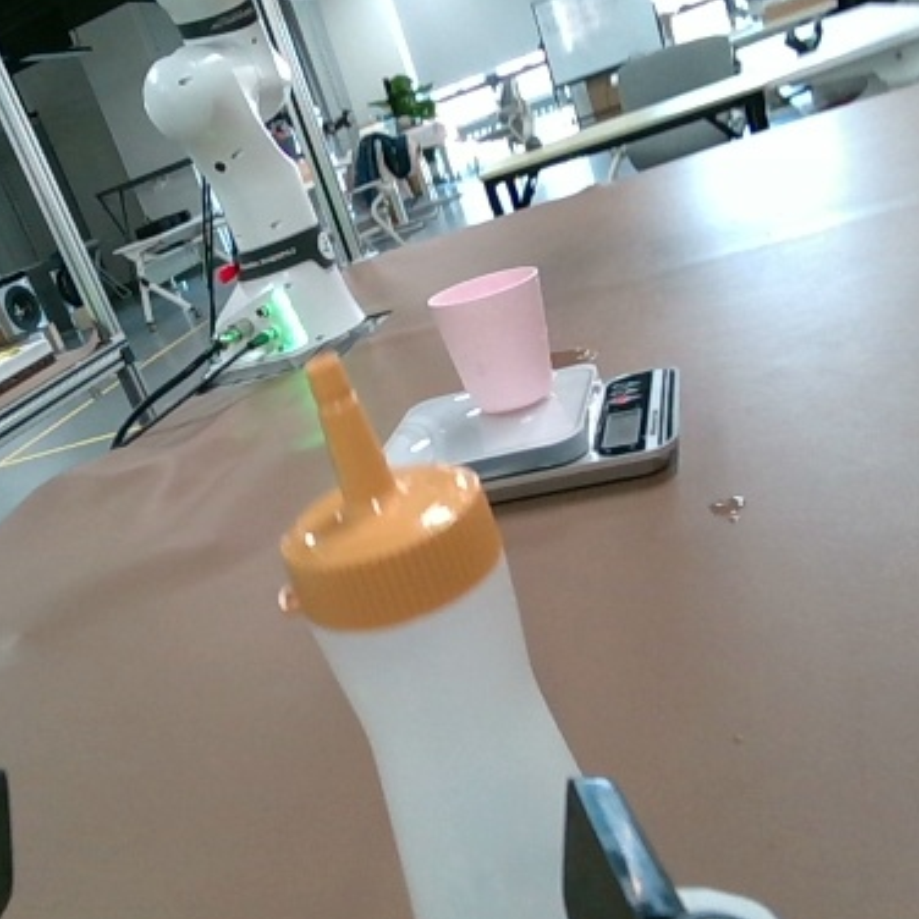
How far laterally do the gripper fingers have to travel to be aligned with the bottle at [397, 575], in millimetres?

20 right

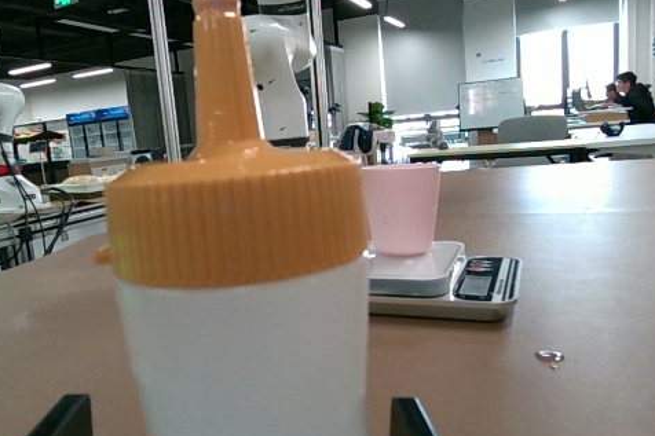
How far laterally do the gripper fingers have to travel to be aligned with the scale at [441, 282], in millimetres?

144 right

